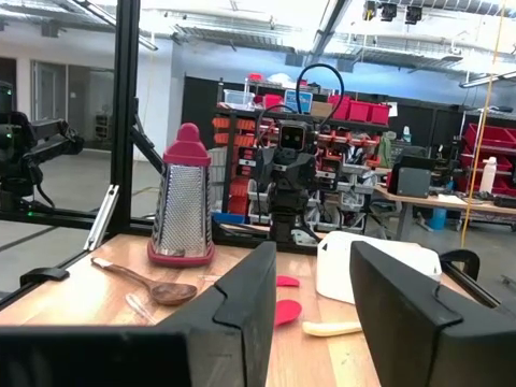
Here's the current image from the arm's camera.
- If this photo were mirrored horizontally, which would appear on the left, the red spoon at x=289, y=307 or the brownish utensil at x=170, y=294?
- the red spoon
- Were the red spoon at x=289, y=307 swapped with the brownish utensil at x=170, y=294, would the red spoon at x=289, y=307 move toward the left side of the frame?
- yes
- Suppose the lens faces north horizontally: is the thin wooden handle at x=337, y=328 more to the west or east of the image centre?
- east
